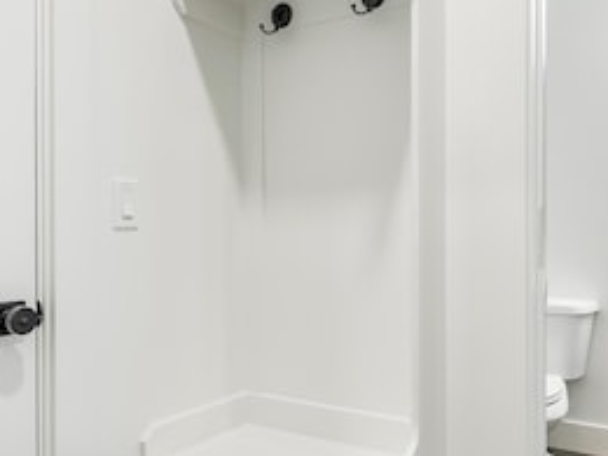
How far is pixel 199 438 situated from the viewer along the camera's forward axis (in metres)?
1.67

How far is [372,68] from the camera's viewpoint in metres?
1.53

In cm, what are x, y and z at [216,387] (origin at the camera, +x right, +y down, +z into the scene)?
(-23, 44, 175)

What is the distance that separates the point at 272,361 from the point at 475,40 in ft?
3.33

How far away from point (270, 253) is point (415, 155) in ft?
1.91

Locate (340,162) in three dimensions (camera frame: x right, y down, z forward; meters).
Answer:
(0.11, -0.18, 1.61)

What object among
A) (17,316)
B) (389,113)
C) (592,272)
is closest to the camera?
(17,316)

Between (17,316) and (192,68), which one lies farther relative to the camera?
(192,68)

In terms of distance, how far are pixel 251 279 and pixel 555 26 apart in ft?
6.75

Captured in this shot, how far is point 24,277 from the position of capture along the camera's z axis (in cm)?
133

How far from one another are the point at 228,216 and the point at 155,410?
0.54m

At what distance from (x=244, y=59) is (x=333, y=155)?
1.35 ft

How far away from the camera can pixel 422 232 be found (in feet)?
4.39

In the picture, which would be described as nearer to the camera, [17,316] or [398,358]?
[17,316]

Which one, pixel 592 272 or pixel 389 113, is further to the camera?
pixel 592 272

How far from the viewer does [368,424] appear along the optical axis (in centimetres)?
156

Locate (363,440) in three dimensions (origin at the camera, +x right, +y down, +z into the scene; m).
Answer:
(0.16, 0.54, 1.57)

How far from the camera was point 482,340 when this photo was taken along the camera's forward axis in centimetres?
143

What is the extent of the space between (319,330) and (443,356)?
0.35m

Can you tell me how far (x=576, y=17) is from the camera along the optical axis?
2734mm

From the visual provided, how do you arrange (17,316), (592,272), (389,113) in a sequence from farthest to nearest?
(592,272) > (389,113) > (17,316)

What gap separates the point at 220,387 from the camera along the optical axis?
1764 mm

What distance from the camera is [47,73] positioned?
132 cm
